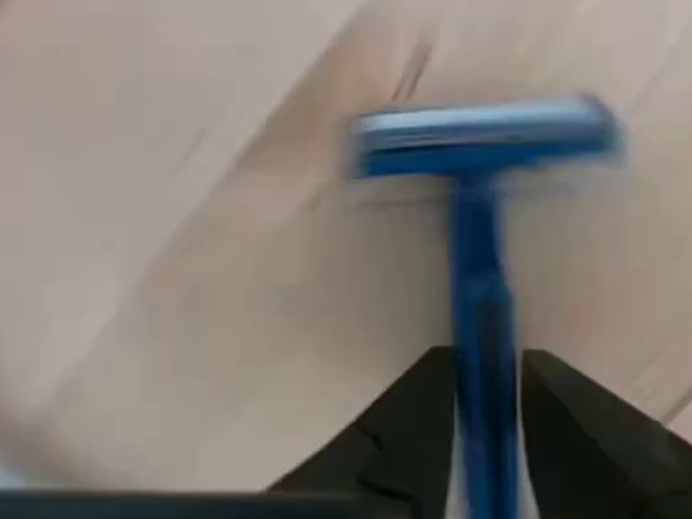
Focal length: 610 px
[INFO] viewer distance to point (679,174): 10.2 cm
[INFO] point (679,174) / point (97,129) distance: 10.1 cm
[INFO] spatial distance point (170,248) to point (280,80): 3.5 cm
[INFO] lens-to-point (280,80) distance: 10.6 cm
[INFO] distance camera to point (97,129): 11.0 cm
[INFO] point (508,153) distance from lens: 9.9 cm
